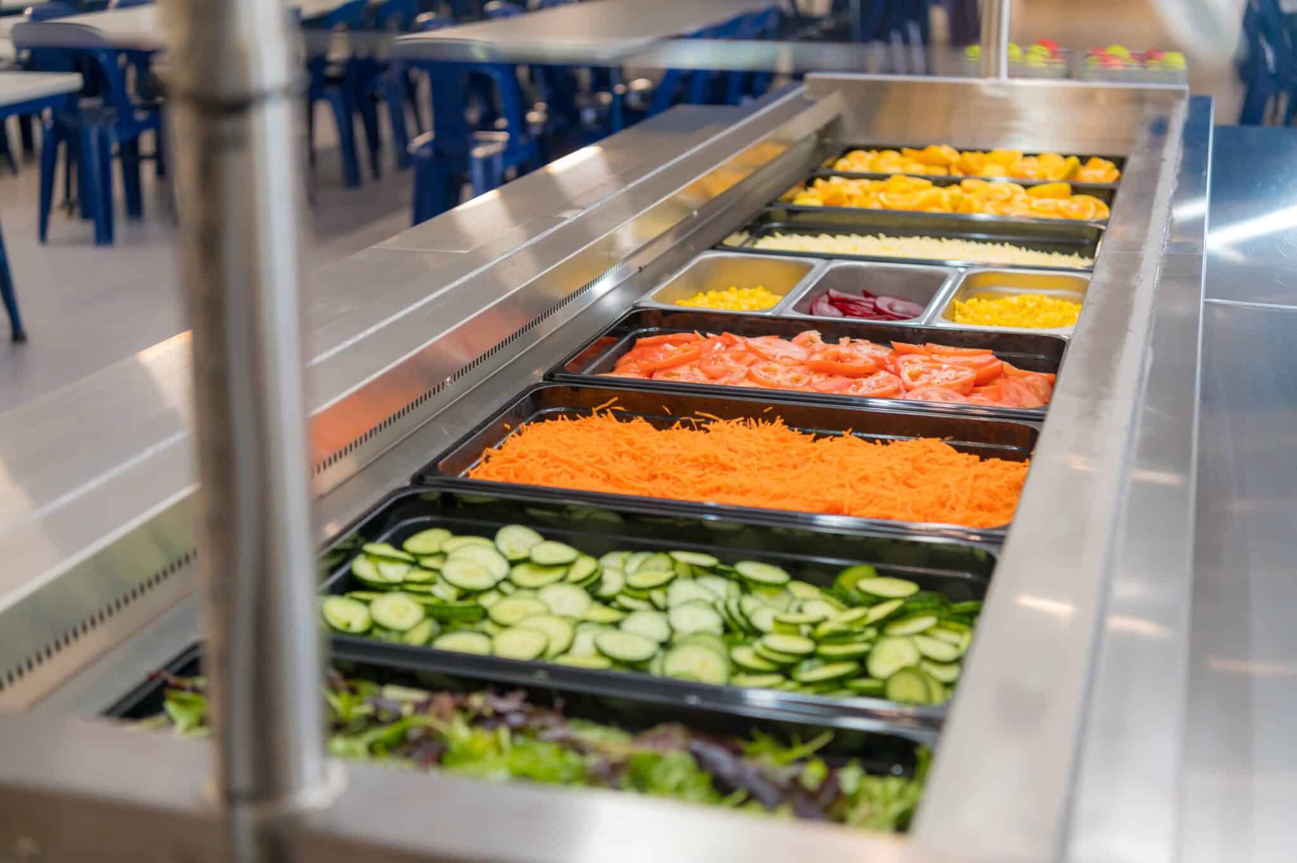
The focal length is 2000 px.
length of the mixed salad greens @ (588, 749) - 1.5ft.
line length the black plastic tray @ (579, 703) to the shredded carrot @ (760, 466) - 1.3ft.
length of the black plastic tray @ (579, 703) - 1.7ft.
the pile of sliced cucumber vs the sliced tomato @ (934, 375) bigger - The pile of sliced cucumber.
est. length of the shredded carrot - 1.4ft.
